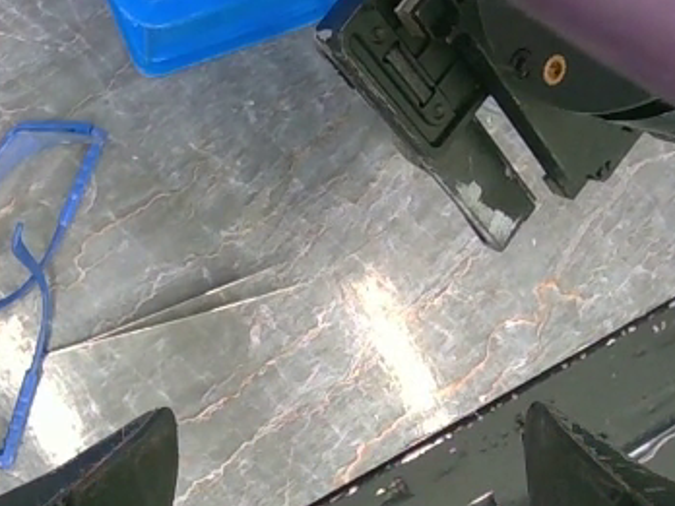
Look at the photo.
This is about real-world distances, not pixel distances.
### Could you work out the distance between point (274, 12) and point (619, 501)?
Around 281 millimeters.

### From where this photo was taken, how far away is point (489, 204)?
I'd say 251 millimeters.

### Taking 850 millimeters as the threshold, is point (381, 497) beyond it from the camera? Yes or no?
no

### Straight-line distance, point (383, 169) to point (489, 204)?
I get 126 millimeters.

### please estimate depth for point (274, 12)
Close to 333 millimeters.

### I'd like to know the distance between point (381, 497) and point (352, 487).
They're about 15 millimeters apart.

### Quick one: point (662, 410) or point (619, 501), which is farther out from the camera?
Point (662, 410) is more distant.

### If I'm looking through this camera, how far away is point (383, 169)?
Roughly 371 millimeters from the viewpoint.

